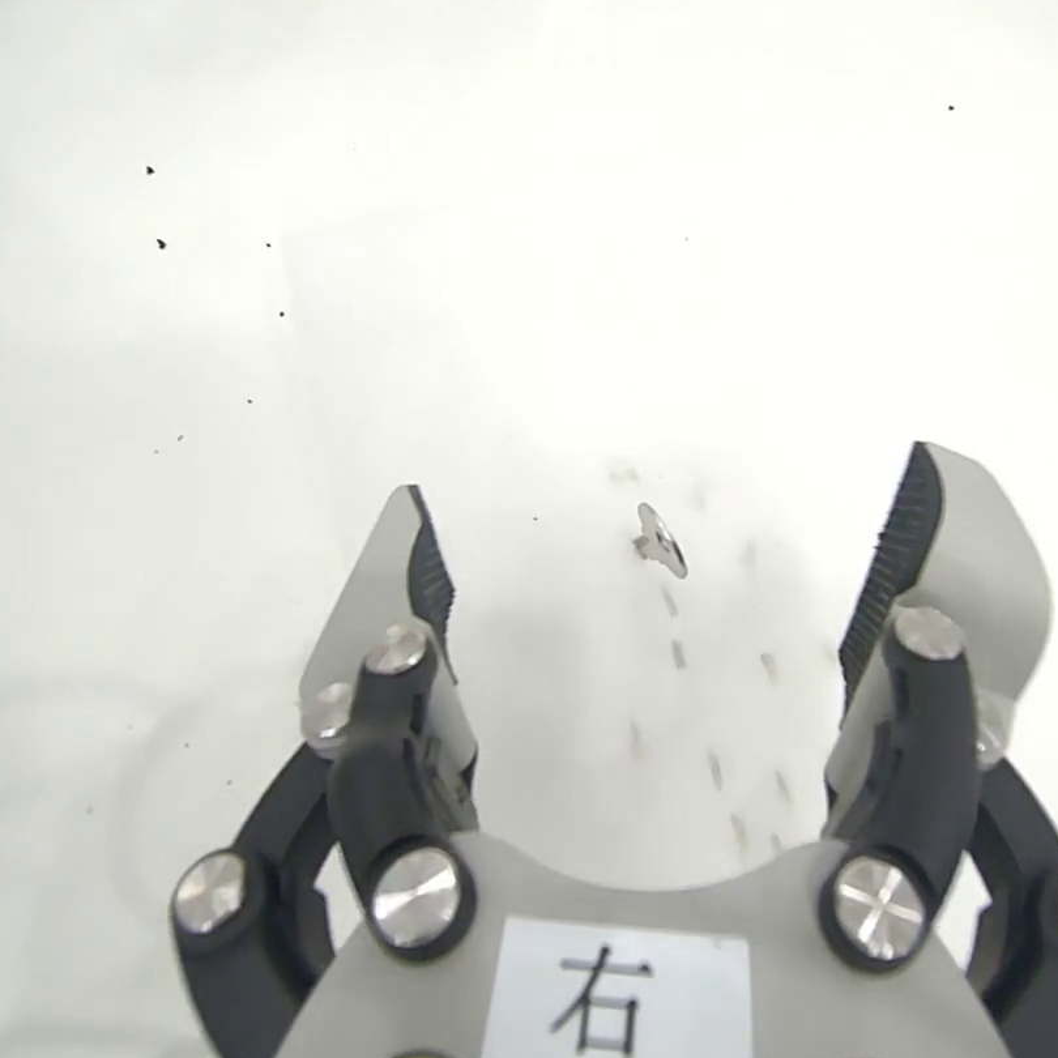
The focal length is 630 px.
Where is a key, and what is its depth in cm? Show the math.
Location: (665, 542)
Opposite edges: (639, 521), (678, 577)
Apparent span = sqrt((678 - 639)**2 + (577 - 521)**2) = 68 px
True span ~ 1.9 cm
Distance from the camera = focal length * true span / apparent span = 630 * 1.9 / 68 = 17.6 cm
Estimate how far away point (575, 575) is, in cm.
16.8
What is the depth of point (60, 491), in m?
0.167
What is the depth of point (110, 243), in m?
0.184
